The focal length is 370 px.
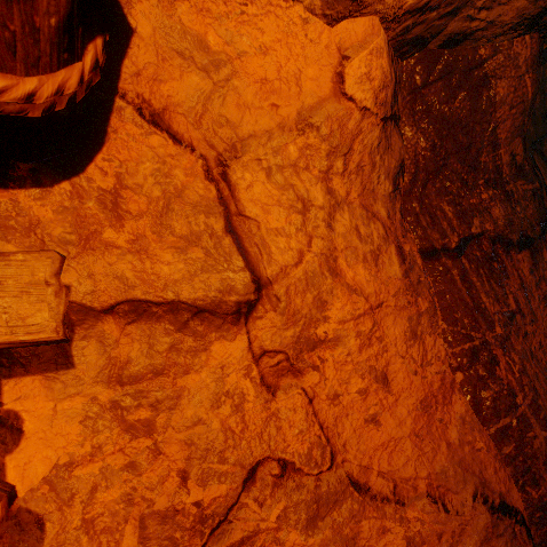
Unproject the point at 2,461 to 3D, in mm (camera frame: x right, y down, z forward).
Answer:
(-880, 618, 1193)

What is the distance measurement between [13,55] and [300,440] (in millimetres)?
1534

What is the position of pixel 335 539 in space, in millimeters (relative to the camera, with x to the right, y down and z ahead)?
(279, 1189, 1508)

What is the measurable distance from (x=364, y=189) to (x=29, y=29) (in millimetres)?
1486

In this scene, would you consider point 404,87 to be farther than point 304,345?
Yes

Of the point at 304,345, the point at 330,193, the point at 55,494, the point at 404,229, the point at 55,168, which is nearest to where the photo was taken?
the point at 55,494

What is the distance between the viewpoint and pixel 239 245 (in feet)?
5.22

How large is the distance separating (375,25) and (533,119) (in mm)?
2119

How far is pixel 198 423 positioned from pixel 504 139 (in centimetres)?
242

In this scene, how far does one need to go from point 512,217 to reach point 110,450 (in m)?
2.60

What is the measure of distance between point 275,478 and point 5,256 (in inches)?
49.0

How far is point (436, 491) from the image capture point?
1706mm

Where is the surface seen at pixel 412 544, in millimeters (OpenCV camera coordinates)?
(668, 1300, 1598)

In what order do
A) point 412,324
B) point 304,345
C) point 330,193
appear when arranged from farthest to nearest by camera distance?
point 412,324
point 330,193
point 304,345

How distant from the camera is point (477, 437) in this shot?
1863 mm

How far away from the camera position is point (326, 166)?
1.73 metres

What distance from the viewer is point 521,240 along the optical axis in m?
2.35

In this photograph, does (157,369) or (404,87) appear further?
(404,87)

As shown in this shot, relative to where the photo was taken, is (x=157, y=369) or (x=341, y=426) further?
(x=341, y=426)

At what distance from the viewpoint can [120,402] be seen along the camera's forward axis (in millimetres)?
1341

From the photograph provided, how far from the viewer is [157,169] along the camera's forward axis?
1588 millimetres

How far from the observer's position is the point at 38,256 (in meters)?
1.03

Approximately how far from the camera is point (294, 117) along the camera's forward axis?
5.43 feet
